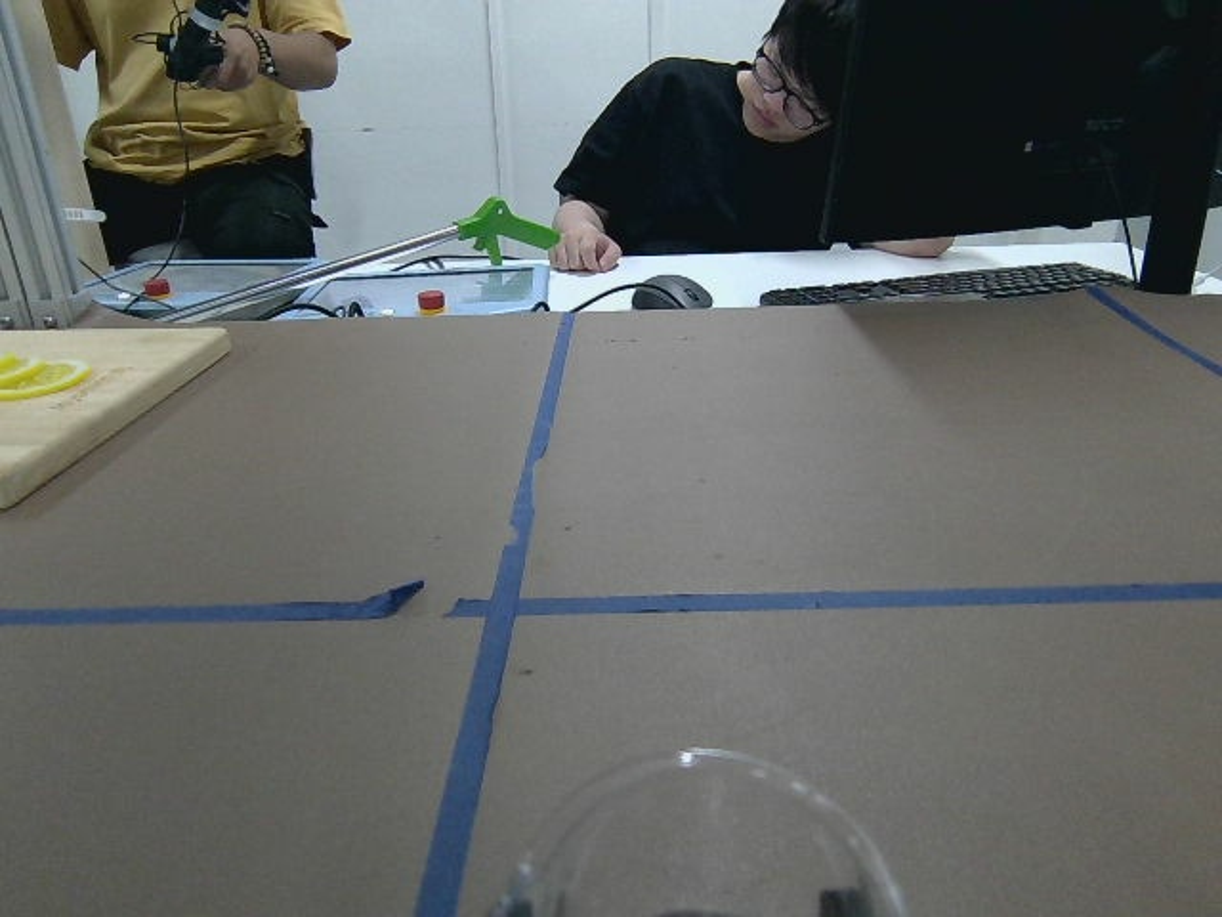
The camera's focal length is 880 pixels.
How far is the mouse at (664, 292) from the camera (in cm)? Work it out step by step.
Real size ~ 8.7 cm
Endpoints: (634, 292), (707, 292)
Apparent size = 707 - 634 = 73 px
Distance = focal length * real size / apparent size = 880 * 8.7 / 73 = 104.9 cm
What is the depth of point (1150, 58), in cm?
73.1
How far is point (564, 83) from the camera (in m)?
2.364
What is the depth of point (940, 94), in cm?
69.0
